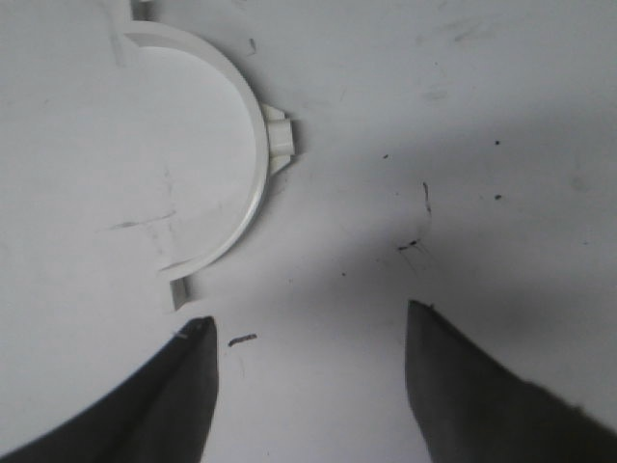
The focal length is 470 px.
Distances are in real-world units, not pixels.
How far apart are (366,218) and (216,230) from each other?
0.256ft

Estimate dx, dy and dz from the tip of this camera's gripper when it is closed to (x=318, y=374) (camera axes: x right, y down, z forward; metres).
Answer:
(0.004, 0.048, 0.132)

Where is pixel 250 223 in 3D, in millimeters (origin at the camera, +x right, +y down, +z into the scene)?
(-28, 1, 238)

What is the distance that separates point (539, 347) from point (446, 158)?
0.353ft

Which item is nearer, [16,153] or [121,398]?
[121,398]

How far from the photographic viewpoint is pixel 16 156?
24.6cm

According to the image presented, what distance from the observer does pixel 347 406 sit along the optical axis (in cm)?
24.9

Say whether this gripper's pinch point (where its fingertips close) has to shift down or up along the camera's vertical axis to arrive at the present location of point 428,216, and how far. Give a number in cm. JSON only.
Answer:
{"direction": "up", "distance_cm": 3.4}

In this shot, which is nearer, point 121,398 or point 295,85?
point 121,398

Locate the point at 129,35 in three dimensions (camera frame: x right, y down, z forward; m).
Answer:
(-0.089, -0.093, 0.241)

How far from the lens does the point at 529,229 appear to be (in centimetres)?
24.3

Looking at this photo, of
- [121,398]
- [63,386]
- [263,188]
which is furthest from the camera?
[63,386]

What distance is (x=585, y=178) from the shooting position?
24.1 centimetres

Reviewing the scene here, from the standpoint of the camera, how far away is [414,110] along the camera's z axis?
241 millimetres

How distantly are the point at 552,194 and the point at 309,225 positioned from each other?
0.124 metres

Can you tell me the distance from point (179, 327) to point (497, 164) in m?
0.183

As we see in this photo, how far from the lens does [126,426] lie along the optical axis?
0.231 ft

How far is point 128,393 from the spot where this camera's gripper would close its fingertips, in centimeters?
4.9

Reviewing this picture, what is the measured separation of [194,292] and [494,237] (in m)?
0.157

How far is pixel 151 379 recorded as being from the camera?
8.4 cm

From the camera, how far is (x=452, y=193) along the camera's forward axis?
0.795ft

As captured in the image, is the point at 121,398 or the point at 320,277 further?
the point at 320,277

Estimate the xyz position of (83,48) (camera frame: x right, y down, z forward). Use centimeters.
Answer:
(-11.3, -8.7, 24.3)

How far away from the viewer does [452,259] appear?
244 mm

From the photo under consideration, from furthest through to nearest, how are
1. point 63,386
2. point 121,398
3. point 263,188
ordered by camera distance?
1. point 63,386
2. point 263,188
3. point 121,398

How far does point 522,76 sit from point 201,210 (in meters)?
0.176

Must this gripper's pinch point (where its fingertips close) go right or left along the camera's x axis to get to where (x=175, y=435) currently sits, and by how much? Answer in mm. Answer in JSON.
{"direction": "left", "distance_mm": 26}
